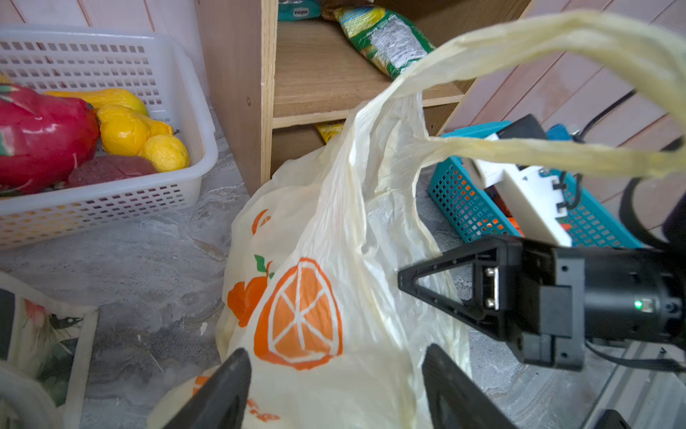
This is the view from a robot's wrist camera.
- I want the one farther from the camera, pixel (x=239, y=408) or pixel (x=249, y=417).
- The farther one is pixel (x=249, y=417).
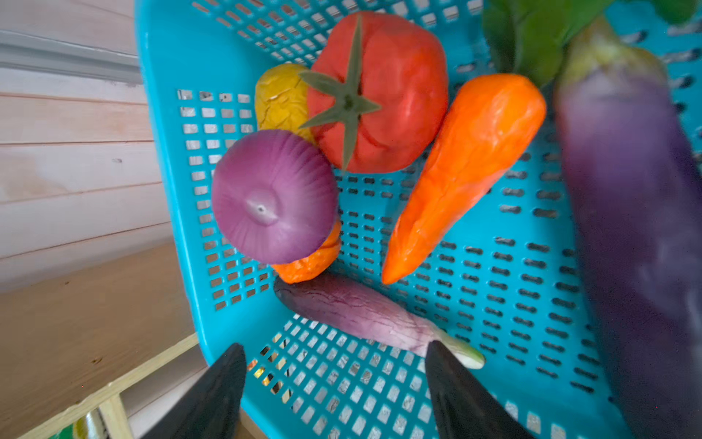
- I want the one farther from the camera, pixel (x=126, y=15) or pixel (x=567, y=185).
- The farther one is pixel (x=126, y=15).
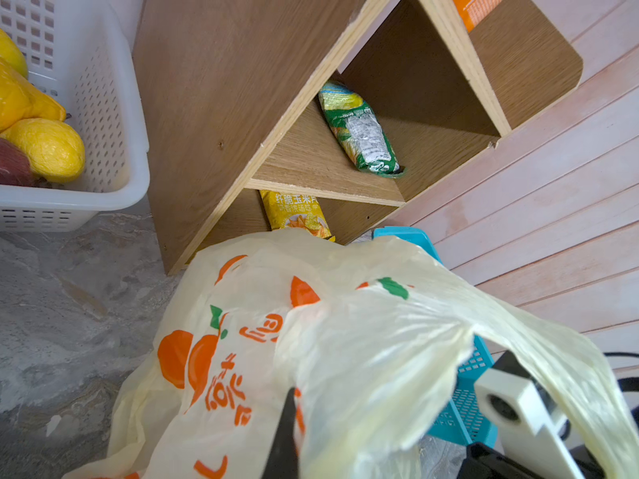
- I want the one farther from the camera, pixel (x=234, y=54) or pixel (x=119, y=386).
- The farther one is pixel (x=119, y=386).
